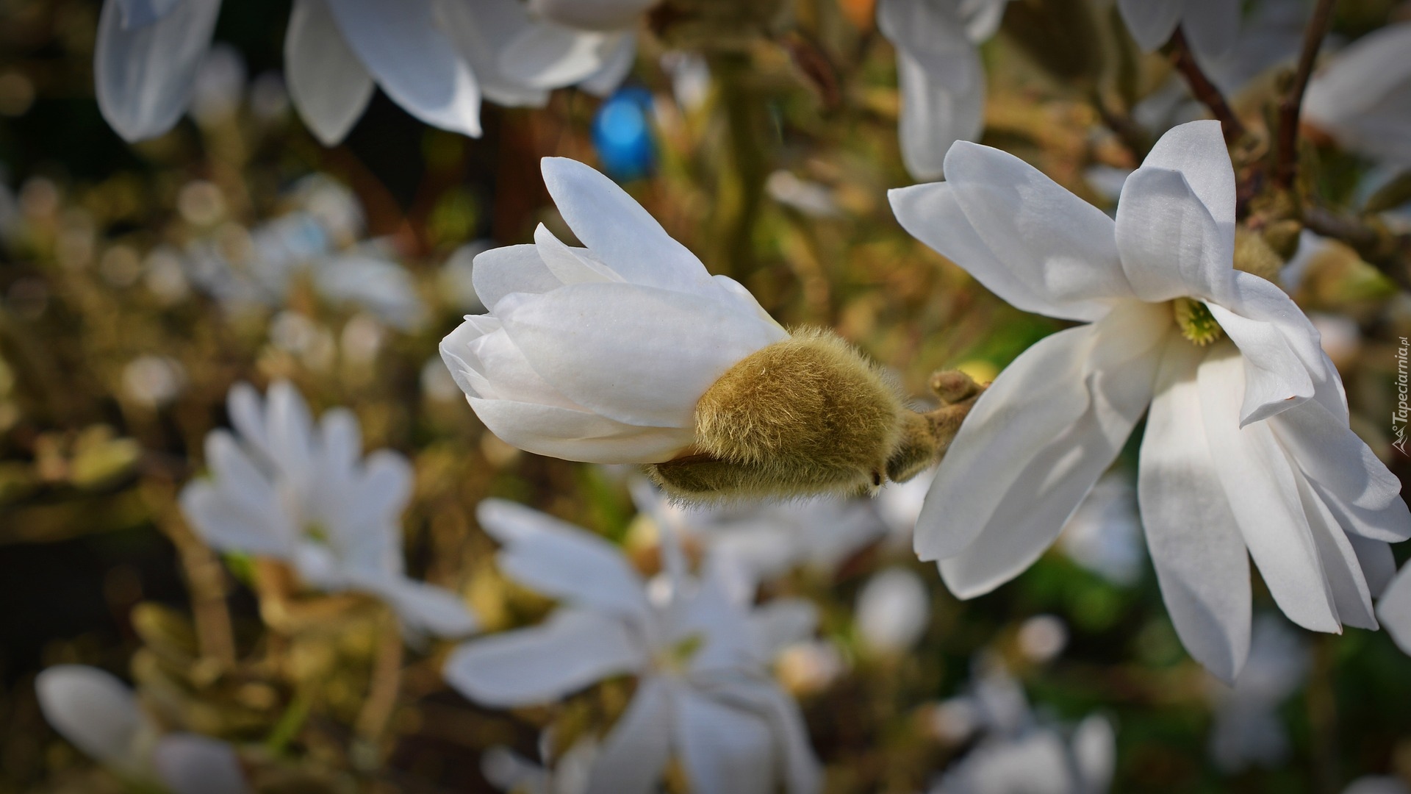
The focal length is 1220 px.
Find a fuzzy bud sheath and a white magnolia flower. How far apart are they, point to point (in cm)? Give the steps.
Fuzzy bud sheath: at (809, 427), depth: about 12.7 cm
White magnolia flower: at (599, 332), depth: about 12.5 cm
Difference across the image: about 2.4 cm
Depth difference = 12.7 - 12.5 = 0.2 cm
Straight-line distance = sqrt(difference across the image^2 + depth difference^2) = sqrt(2.4^2 + 0.2^2) = 2.4 cm
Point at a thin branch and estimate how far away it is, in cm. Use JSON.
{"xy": [1204, 88], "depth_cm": 16.8}
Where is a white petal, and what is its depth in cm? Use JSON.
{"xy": [1191, 522], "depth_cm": 14.8}
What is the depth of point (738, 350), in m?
0.131
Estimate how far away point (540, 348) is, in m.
0.125
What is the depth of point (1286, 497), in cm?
13.7
